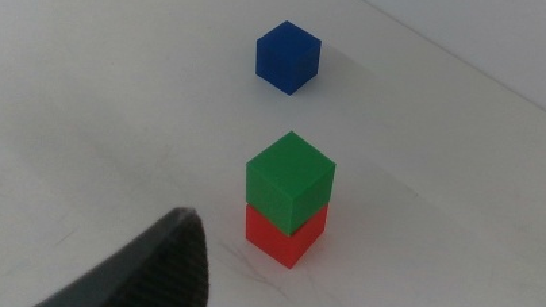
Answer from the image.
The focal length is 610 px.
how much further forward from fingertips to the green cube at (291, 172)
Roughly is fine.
About 32 cm, forward only.
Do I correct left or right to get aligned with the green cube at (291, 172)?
Easy: left.
